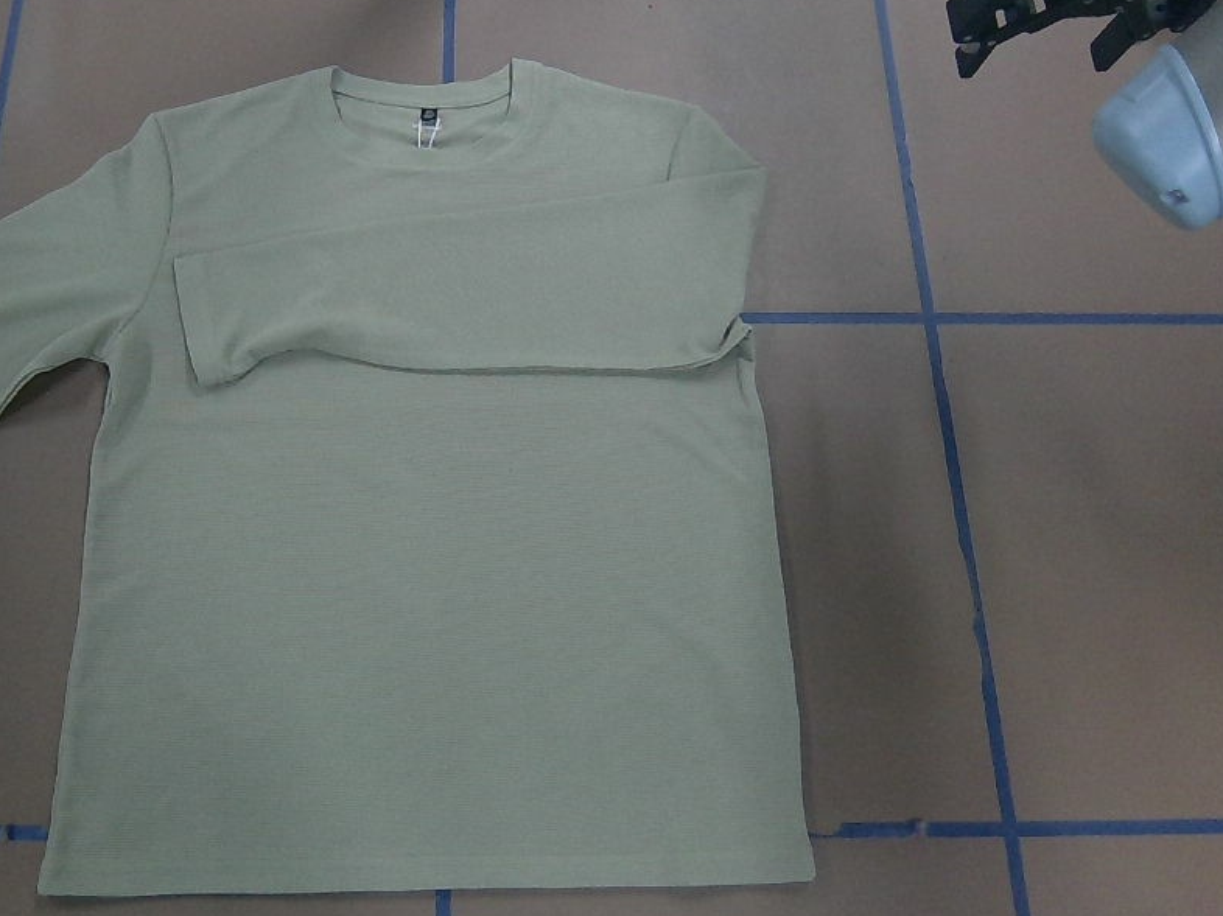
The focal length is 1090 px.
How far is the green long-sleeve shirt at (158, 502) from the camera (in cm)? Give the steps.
Edge pixels: (149, 112), (167, 893)
True size ≈ 63.3 cm
Size in pixels = sqrt((167 - 149)^2 + (893 - 112)^2) = 781 px
Depth = focal length * true size / size in pixels = 1090 * 63.3 / 781 = 88.3 cm
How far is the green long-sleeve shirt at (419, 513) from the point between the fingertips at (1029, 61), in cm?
52.5
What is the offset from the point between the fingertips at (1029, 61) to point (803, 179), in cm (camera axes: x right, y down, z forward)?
-8.2, 2.3, 22.4
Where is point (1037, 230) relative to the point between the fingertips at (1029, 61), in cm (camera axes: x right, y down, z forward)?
11.4, 7.0, 21.1
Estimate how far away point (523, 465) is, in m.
0.853
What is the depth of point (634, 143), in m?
0.960
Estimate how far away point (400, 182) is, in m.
0.935
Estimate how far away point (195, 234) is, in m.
0.918
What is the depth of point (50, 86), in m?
0.971
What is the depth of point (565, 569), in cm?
82.0
